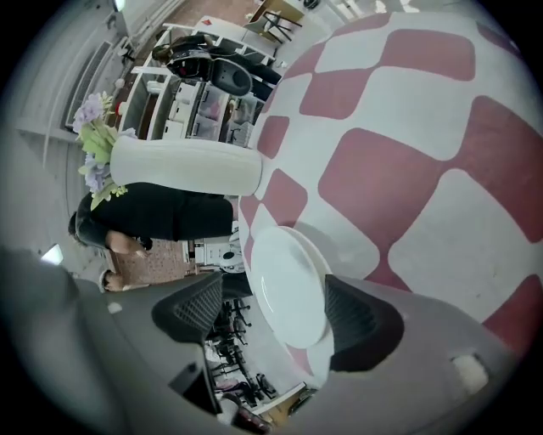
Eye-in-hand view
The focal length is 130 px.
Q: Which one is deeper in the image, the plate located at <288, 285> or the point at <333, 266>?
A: The plate located at <288, 285>
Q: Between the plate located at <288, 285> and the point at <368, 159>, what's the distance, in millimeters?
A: 155 mm
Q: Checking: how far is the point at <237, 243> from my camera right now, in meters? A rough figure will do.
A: 1.21 m
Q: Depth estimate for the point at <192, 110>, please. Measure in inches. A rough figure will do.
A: 46 in
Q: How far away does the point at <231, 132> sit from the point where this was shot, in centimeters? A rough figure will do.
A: 141 cm
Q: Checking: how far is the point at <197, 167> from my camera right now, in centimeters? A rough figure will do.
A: 17 cm
